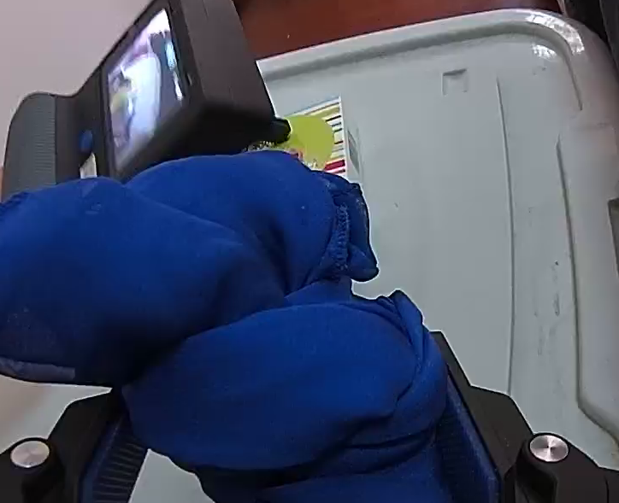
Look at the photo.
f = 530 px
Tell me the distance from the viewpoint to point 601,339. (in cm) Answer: Roughly 19.4 cm.
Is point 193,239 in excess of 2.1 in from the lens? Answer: Yes.
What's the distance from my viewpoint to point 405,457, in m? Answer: Maybe 0.089 m.
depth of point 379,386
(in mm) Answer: Around 85 mm.
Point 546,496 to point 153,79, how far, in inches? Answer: Close to 6.7 in.
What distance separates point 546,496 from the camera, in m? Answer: The camera is 0.068 m from point 546,496.
